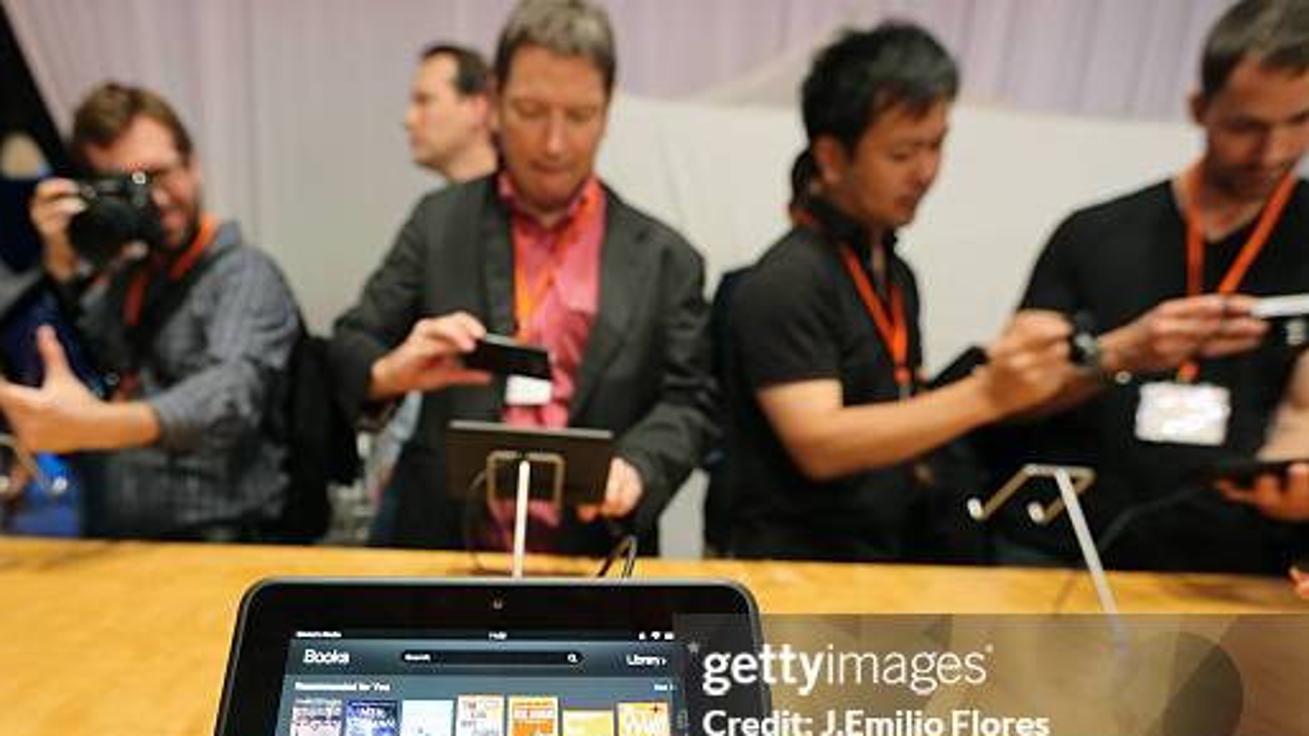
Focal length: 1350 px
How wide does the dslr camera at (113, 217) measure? Roughly 0.14 metres
